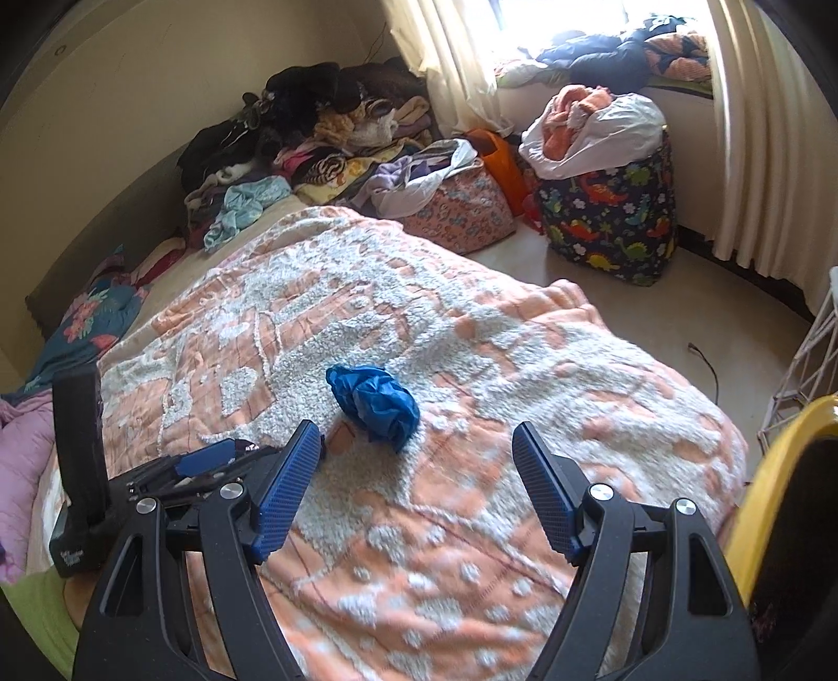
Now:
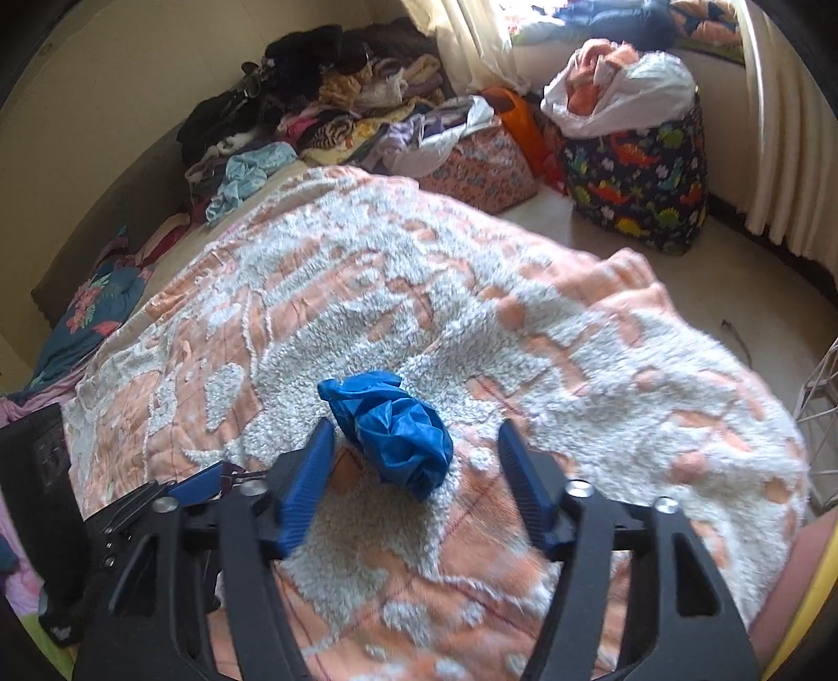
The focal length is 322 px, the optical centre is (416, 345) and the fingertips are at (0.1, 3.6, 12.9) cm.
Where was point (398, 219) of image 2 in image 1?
[385, 258]
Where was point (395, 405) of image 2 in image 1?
[381, 379]
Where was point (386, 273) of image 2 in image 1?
[374, 299]
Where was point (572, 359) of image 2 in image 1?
[508, 357]
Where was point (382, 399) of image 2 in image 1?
[372, 374]
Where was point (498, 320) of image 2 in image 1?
[455, 332]
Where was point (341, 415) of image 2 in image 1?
[341, 392]
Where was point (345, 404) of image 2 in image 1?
[347, 378]
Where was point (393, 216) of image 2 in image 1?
[380, 254]
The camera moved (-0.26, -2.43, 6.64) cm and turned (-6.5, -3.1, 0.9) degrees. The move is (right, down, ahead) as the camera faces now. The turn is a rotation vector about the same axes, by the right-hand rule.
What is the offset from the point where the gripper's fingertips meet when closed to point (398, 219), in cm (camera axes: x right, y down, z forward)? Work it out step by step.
Match in image 1: (385, 258)
Lens distortion: small
With the camera's turn undone = (385, 258) rotated by (6.5, 3.1, -0.9) degrees = (400, 218)
Disparity in x = 400 - 398 = 2 px, too small to triangulate
Depth by eye ≈ 28.0 cm
Right of the camera ≈ -1.6 cm
Down from the camera ≈ -11.6 cm
Offset = (right, down, depth) - fingertips = (-1.6, -11.6, 28.0) - (0.1, 3.6, 12.9) = (-1.7, -15.2, 15.1) cm
Between the fingers? no
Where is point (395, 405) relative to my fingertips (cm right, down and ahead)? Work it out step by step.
Match in image 1: (381, 379)
Lens distortion: small
With the camera's turn undone = (381, 379) rotated by (6.5, 3.1, -0.9) degrees = (399, 343)
Disparity in y = 343 - 405 = -62 px
Pixels from centre = 343 - 345 = -2 px
Depth = (focal length * move down - pixels from centre * move ahead) / disparity = (322 * (-2.43) - (-2) * 6.64) / (-62) = (-782.46 - (-13.28)) / (-62) = -769.18 / (-62) = 12.4 cm
Right of the camera = (x - centre x) * depth / focal length = (395 - 416) * 12.4 / 322 = -0.8 cm
Down from the camera = (y - centre y) * depth / focal length = (405 - 345) * 12.4 / 322 = 2.3 cm
Offset = (right, down, depth) - fingertips = (-0.8, 2.3, 12.4) - (0.1, 3.6, 12.9) = (-0.9, -1.3, -0.5) cm
Between the fingers? maybe
